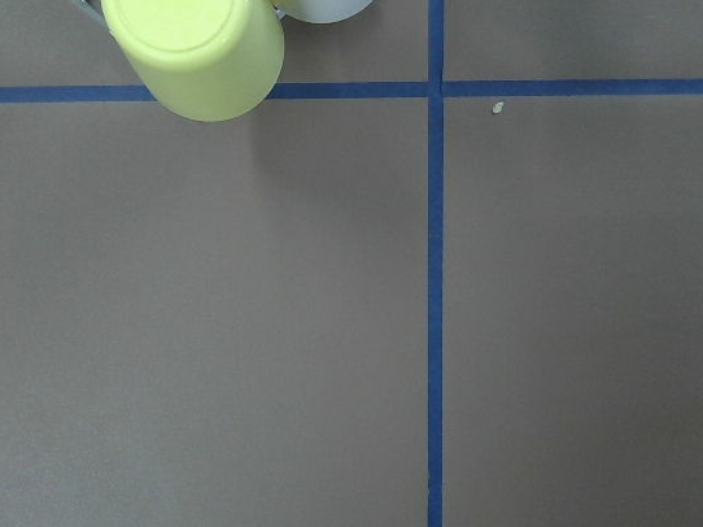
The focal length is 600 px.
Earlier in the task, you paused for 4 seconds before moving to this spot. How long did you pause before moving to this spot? 4 seconds
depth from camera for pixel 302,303 The camera is 39.0 centimeters from pixel 302,303.
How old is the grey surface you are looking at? I can't tell the surface's age from this photo.
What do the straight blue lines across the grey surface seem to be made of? Tape
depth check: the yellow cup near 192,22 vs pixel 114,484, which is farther Pixel 114,484 is farther.
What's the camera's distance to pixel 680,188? About 39.3 centimeters.
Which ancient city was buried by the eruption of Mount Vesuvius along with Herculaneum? Pompeii
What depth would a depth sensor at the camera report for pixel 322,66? The camera is 37.6 centimeters from pixel 322,66.
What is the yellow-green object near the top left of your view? Cup
